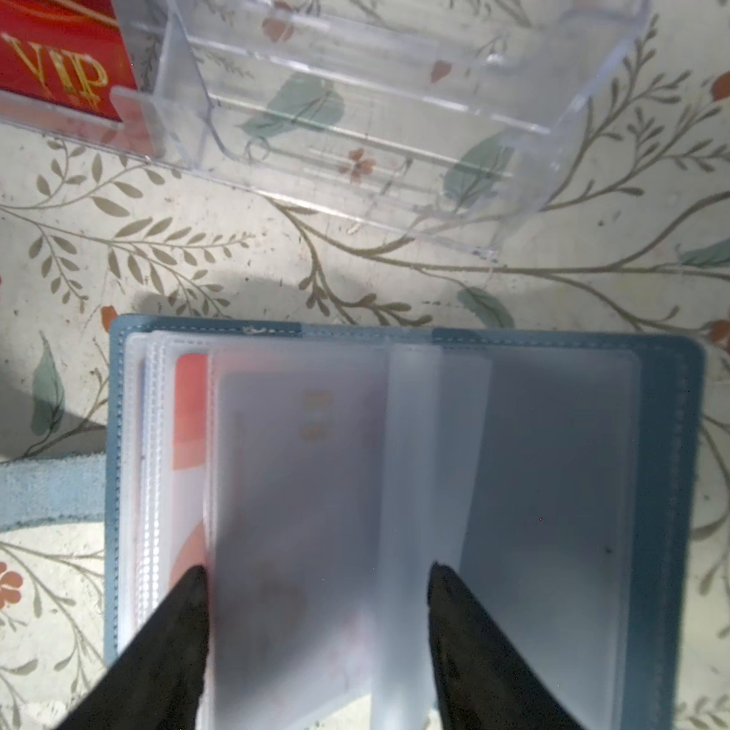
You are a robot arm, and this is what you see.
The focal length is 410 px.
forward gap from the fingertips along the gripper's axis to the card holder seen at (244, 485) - 0.011 meters
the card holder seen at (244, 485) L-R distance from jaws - left 0.017 meters
